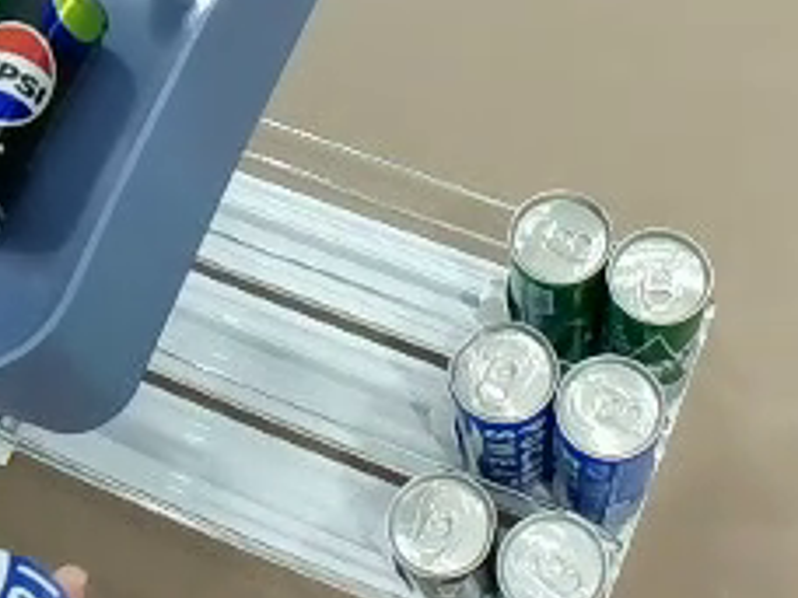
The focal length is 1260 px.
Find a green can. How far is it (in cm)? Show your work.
Position in the image: (561, 232)
Edges: (509, 271), (603, 281)
Span in the image = √((603 - 509)² + (281 - 271)²) = 95 px
True span ≈ 4.6 cm
Depth = focal length × true span / span in the image = 1260 × 4.6 / 95 = 61.0 cm
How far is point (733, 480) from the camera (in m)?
0.711
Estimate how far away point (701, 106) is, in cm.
81.8
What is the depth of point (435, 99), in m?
0.821
